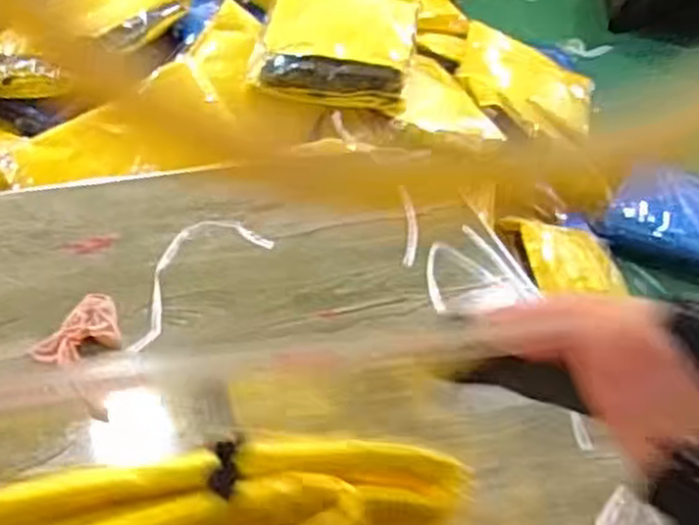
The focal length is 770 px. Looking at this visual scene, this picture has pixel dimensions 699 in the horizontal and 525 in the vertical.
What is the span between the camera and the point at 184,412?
0.666m

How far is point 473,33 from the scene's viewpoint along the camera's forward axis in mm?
1940

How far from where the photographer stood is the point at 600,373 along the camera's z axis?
166 mm

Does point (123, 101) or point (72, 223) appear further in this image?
point (123, 101)

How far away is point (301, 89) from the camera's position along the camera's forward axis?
3.907ft

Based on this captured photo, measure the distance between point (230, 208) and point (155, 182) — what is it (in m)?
0.105

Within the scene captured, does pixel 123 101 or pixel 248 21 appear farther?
pixel 248 21

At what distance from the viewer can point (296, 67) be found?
1164mm

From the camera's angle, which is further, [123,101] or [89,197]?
[123,101]

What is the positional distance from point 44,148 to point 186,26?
0.423 m

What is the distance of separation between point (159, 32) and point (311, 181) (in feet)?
1.695

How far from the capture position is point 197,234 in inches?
31.58

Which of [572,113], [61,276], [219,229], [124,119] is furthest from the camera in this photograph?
[572,113]

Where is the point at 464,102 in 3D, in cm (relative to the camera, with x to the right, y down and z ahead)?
(21.4, -30.6, 154.3)

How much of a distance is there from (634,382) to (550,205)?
1.355m

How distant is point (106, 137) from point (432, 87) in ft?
2.312

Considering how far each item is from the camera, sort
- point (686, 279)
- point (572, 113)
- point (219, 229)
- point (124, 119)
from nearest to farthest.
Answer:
point (219, 229)
point (124, 119)
point (686, 279)
point (572, 113)

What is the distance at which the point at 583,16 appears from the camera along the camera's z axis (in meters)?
2.652

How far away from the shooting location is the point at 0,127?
1.157 meters

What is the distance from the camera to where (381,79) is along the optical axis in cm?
119.9

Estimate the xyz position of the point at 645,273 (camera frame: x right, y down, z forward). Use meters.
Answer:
(0.615, 0.025, 1.745)

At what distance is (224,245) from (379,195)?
190mm

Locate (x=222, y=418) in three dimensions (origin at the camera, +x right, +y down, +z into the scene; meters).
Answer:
(-0.112, 0.137, 0.668)
